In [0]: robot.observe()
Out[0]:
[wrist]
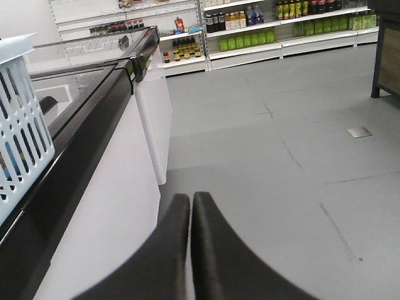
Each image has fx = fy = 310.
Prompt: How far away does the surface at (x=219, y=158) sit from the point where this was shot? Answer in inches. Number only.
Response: 78.5

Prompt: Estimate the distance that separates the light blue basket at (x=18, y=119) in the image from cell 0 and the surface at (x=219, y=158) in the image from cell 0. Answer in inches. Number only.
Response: 67.1

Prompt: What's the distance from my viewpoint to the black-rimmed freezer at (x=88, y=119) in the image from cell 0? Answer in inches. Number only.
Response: 21.8

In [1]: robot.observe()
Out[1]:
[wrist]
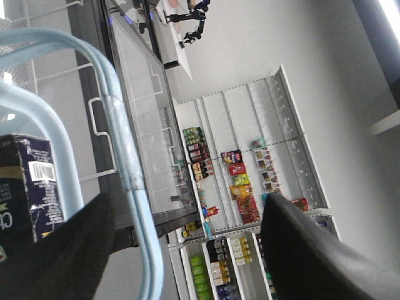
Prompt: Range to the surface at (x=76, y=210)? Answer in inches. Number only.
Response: 11.1

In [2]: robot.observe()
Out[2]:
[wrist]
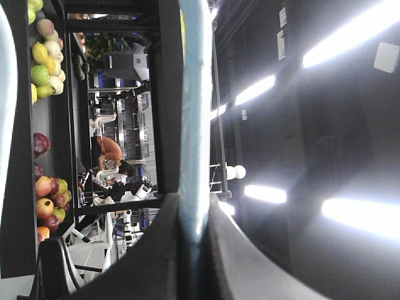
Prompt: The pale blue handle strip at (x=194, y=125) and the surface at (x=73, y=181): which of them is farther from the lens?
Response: surface at (x=73, y=181)

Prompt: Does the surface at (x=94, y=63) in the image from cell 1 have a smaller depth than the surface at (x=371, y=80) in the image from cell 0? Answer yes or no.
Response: Yes.

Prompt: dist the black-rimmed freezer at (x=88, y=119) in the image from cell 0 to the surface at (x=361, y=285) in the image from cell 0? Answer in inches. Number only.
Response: 42.6

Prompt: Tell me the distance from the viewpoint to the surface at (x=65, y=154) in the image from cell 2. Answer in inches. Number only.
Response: 61.5

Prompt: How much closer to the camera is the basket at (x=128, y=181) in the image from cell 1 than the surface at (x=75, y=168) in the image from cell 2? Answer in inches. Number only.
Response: 57.8

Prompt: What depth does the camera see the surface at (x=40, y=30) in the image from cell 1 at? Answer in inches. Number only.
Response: 7.4

